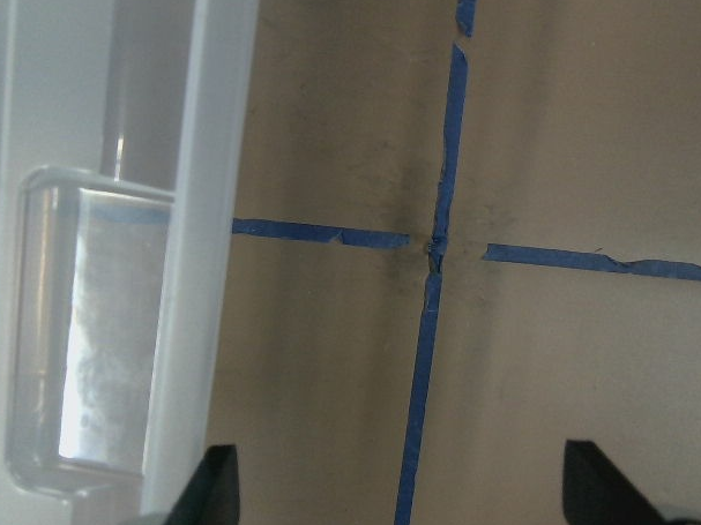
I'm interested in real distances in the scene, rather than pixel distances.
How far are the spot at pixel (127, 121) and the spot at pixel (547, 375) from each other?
0.291 meters

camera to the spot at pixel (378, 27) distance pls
0.297 meters

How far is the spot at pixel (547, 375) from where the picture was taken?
0.328 meters

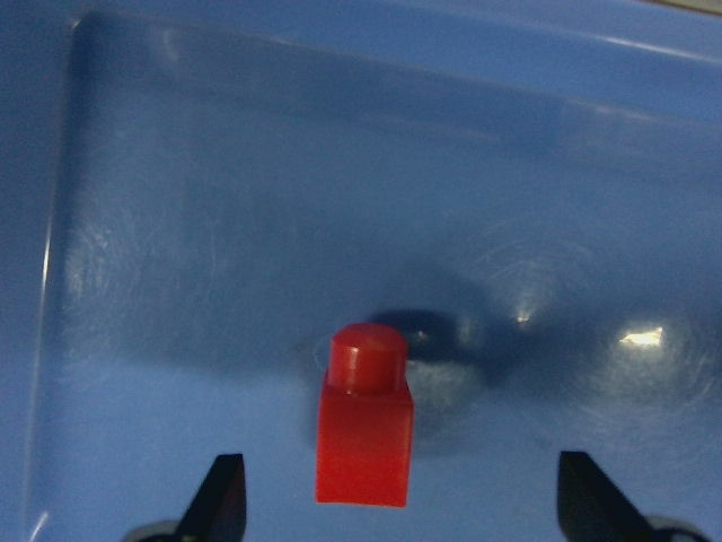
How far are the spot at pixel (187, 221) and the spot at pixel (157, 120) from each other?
0.037 meters

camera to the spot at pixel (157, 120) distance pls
0.186 meters

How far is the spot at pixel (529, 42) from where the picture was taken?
0.164 meters

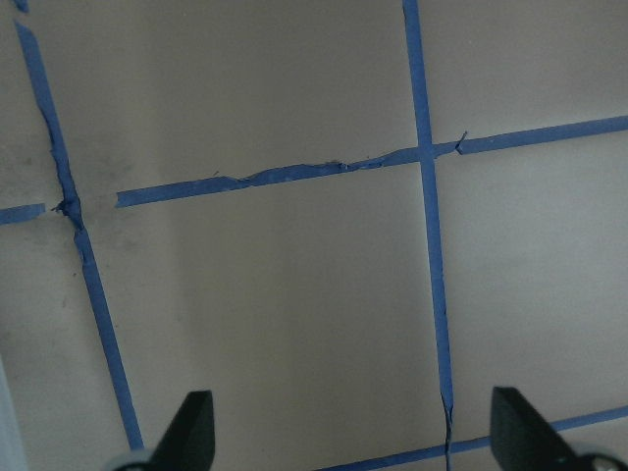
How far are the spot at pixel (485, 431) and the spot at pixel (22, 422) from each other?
0.352 meters

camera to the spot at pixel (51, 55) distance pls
0.277 meters

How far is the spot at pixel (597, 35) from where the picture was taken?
0.309 meters

